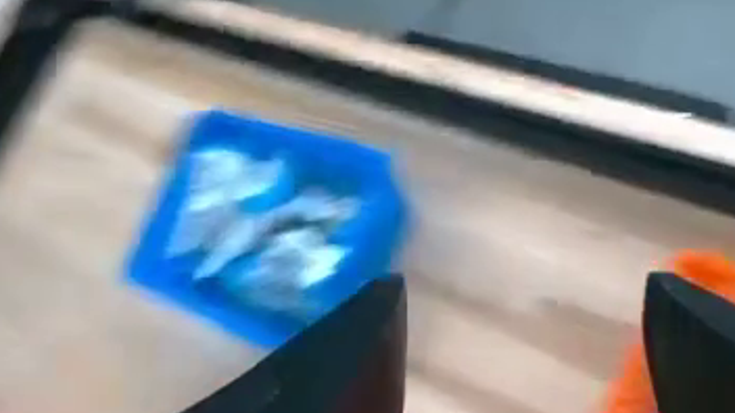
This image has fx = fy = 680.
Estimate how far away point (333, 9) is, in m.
1.75
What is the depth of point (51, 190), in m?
0.55
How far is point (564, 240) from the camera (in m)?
0.36
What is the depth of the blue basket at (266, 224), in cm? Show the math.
Real span: about 11.6 cm
Opposite edges: (232, 330), (320, 132)
Span in pixels = sqrt((320 - 232)^2 + (330 - 132)^2) = 217 px
Distance = focal length * real span / span in pixels = 680 * 11.6 / 217 = 36.4 cm
